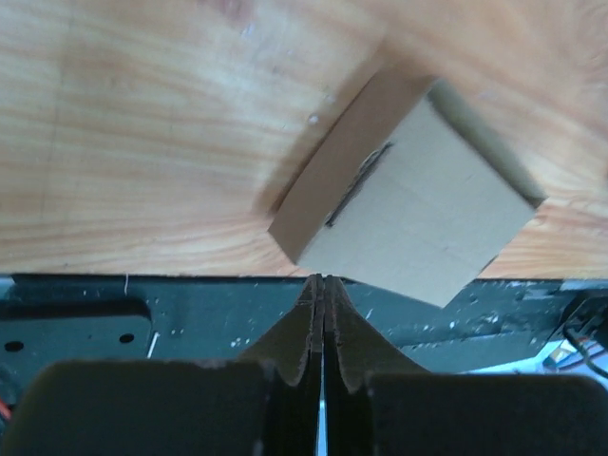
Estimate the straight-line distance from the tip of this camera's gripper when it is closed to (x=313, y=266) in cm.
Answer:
2.5

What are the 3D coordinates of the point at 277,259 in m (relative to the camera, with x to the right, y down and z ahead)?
(-0.013, 0.016, 0.208)

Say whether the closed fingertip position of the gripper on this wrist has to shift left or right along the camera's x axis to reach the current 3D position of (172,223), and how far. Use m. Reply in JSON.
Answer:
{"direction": "left", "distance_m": 0.061}

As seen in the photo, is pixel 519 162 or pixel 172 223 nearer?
pixel 172 223

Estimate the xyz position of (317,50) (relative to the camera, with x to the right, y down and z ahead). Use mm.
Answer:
(5, -65, 151)

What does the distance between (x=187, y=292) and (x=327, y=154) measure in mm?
92

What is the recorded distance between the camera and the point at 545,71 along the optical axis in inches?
7.86

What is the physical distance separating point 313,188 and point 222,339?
4.15 inches

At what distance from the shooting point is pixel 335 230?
16.6 cm

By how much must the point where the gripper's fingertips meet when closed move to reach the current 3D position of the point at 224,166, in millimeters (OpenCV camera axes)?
(-38, -43, 16)

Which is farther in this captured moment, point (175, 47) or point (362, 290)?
point (362, 290)

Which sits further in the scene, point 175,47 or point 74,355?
point 74,355

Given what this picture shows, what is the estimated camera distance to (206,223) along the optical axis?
178 mm

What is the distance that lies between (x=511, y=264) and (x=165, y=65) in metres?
0.282

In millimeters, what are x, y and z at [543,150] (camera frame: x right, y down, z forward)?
(144, -47, 238)

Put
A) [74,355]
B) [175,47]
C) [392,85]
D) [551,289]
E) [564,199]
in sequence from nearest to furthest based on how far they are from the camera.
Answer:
[175,47]
[392,85]
[74,355]
[564,199]
[551,289]

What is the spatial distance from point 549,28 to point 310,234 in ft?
0.487

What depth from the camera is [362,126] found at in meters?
0.160

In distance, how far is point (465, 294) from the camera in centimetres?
30.5

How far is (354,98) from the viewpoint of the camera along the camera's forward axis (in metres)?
0.168

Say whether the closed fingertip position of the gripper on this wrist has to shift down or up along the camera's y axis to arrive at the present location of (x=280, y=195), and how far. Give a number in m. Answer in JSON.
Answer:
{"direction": "up", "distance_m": 0.033}

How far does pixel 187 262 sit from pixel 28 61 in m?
0.095

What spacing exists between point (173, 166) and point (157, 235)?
3.2 centimetres

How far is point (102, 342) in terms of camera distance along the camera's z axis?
188mm

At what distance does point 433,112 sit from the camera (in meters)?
0.151

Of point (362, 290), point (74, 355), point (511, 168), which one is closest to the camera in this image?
point (74, 355)

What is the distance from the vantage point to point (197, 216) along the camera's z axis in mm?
174
